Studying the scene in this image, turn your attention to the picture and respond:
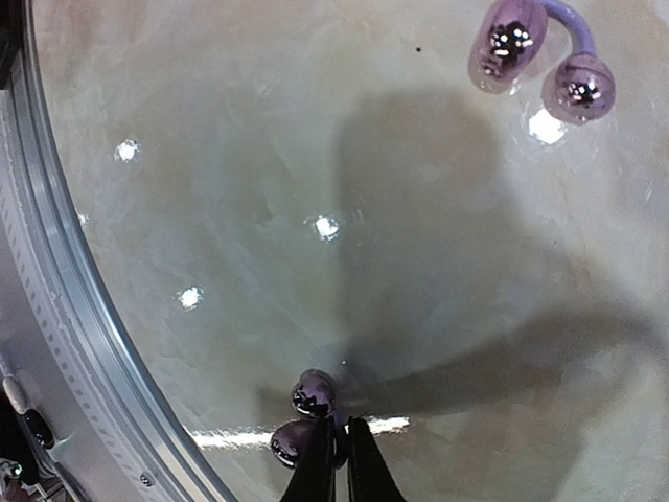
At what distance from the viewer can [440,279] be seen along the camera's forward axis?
0.268ft

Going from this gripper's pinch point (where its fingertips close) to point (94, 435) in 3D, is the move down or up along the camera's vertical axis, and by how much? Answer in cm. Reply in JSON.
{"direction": "down", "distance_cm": 9.8}

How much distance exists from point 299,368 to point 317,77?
0.272ft

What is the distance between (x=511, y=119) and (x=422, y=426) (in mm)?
85

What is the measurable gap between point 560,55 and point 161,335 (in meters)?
0.159

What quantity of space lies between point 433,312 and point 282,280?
0.138ft

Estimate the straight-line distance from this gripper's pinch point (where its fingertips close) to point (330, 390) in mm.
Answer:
14

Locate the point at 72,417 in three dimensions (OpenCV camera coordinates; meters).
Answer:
(-0.234, 0.149, 0.232)

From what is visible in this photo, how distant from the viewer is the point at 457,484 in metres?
0.094

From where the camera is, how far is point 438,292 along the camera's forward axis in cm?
8.3

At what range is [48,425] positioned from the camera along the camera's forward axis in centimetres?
30.9

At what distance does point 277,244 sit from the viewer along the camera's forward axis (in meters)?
0.097

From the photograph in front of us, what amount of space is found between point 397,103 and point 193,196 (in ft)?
0.222

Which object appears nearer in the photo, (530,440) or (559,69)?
(559,69)

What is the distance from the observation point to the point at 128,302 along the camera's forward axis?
13.6cm

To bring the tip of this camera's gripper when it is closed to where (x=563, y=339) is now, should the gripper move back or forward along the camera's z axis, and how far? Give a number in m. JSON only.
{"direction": "back", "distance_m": 0.021}

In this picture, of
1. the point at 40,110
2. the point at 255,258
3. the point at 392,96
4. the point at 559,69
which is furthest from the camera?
the point at 40,110

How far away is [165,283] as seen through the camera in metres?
0.121

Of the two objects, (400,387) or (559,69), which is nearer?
(559,69)

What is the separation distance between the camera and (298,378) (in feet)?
0.350

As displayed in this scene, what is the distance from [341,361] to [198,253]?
57 mm

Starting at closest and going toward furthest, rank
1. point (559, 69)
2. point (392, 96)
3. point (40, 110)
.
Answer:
point (559, 69) → point (392, 96) → point (40, 110)

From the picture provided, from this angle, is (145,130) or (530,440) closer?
(530,440)

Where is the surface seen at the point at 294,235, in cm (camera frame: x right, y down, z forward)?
(-1.1, -0.4, 9.4)

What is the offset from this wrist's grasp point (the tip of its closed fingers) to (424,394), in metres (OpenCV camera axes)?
(0.023, -0.013, -0.002)

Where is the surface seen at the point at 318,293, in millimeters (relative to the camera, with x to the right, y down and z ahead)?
(-5, 12, 96)

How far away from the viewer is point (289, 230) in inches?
3.72
